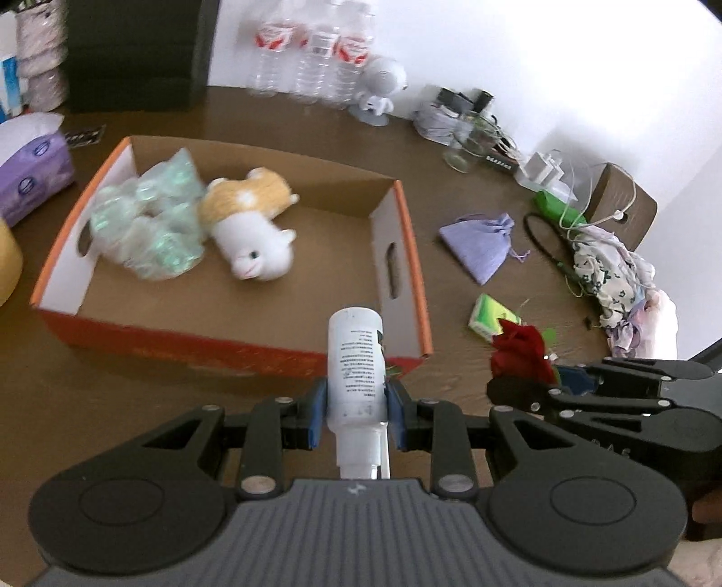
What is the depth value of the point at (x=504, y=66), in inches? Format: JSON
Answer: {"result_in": 21.5}
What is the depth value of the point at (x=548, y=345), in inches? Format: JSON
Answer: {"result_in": 17.2}
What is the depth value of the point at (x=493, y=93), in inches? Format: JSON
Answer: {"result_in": 23.9}
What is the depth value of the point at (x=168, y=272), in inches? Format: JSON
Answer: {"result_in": 10.9}
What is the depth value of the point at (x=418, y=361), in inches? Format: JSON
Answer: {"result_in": 10.7}
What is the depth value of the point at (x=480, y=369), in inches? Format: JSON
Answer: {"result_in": 14.6}
